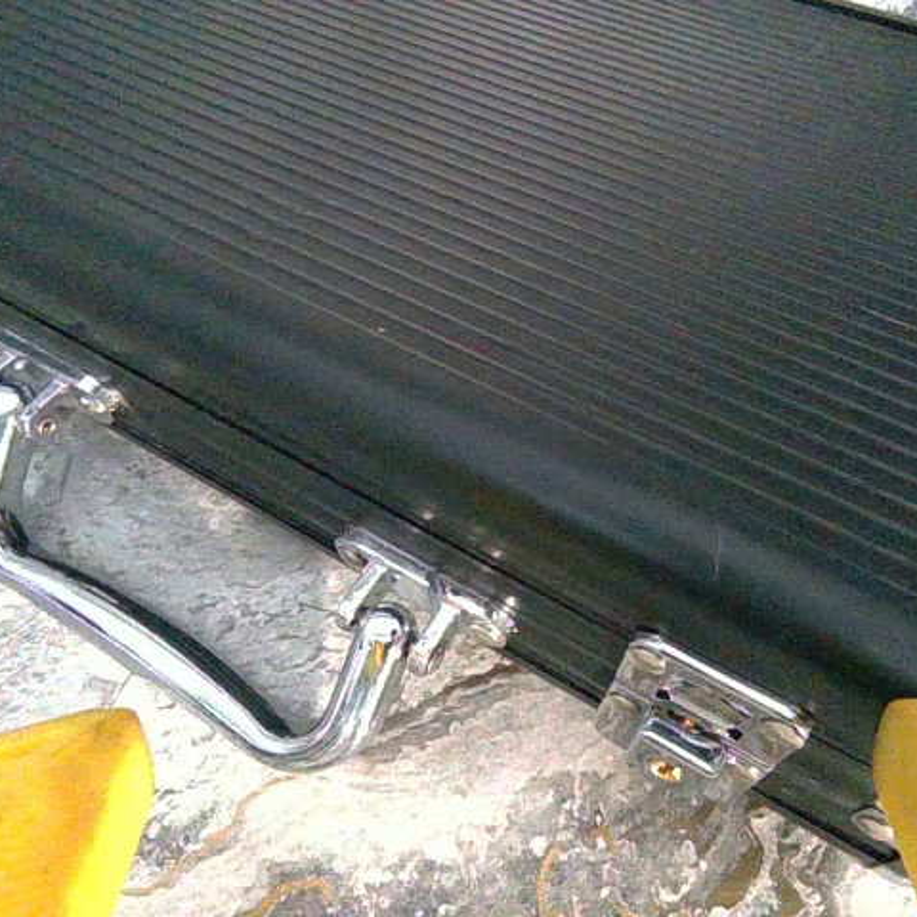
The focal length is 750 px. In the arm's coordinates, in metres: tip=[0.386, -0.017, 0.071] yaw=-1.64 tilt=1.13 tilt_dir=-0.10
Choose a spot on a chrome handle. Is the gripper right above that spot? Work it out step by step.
Chrome handle: at (142, 612)
Going straight down, the gripper lands at: (499, 844)
Error right in the image ≈ -0.073 m
Error up in the image ≈ 0.041 m
Image right, in the arm's axes = (cos(yaw), sin(yaw)) = (cos(-1.64), sin(-1.64)) = (-0.069, -0.998)
Image up, in the arm's axes = (-sin(yaw), cos(yaw)) = (0.998, -0.069)
Move = error right · image right + error up · image up = -0.073 · (-0.069, -0.998) + 0.041 · (0.998, -0.069) = (0.046, 0.070) m
Target = tip + move = (0.386, -0.017) + (0.046, 0.070) = (0.432, 0.053) m
Length of the move = √(0.046² + 0.070²) = 0.084 m
Lined up (within 0.02 m)? 0.084 ≥ 0.02, so no
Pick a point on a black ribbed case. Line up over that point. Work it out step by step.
Black ribbed case: at (566, 287)
Going straight down, the gripper lands at: (499, 844)
Error right in the image ≈ 0.008 m
Error up in the image ≈ 0.072 m
Image right, in the arm's axes = (cos(yaw), sin(yaw)) = (cos(-1.64), sin(-1.64)) = (-0.069, -0.998)
Image up, in the arm's axes = (-sin(yaw), cos(yaw)) = (0.998, -0.069)
Move = error right · image right + error up · image up = 0.008 · (-0.069, -0.998) + 0.072 · (0.998, -0.069) = (0.071, -0.013) m
Target = tip + move = (0.386, -0.017) + (0.071, -0.013) = (0.457, -0.030) m
Length of the move = √(0.071² + (-0.013)²) = 0.072 m
Already lined up (within 0.02 m)? 0.072 ≥ 0.02, so no
